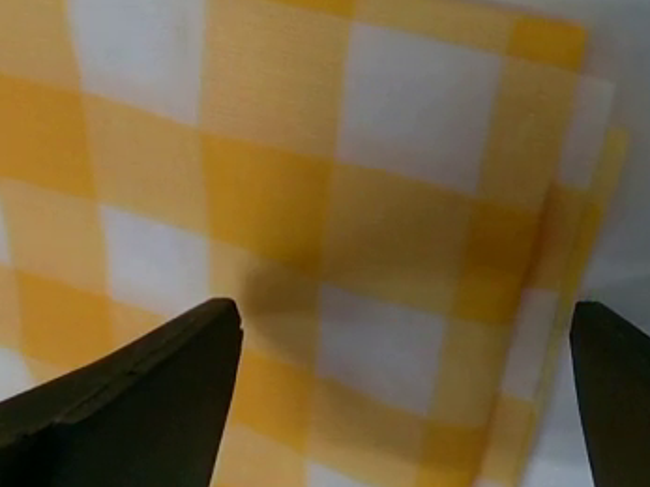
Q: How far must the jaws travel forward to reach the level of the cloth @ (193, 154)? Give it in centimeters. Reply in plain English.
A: The cloth @ (193, 154): 2.1 centimetres.
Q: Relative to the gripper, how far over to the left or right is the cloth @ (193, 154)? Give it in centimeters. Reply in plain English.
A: 4.1 centimetres left or so.
